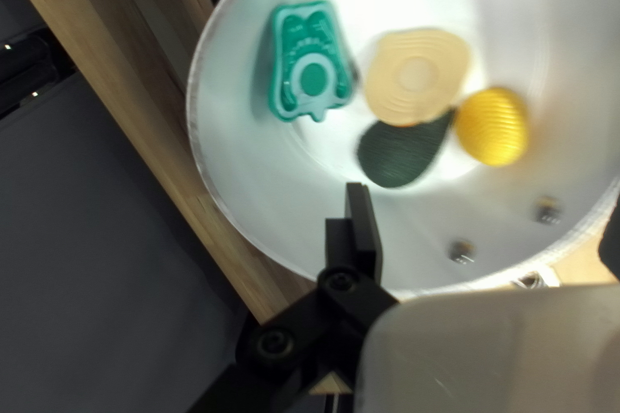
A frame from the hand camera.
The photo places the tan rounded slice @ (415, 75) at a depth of 23.6 centimeters.
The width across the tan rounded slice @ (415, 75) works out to 5.1 centimeters.
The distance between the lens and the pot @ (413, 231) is 26.4 centimeters.
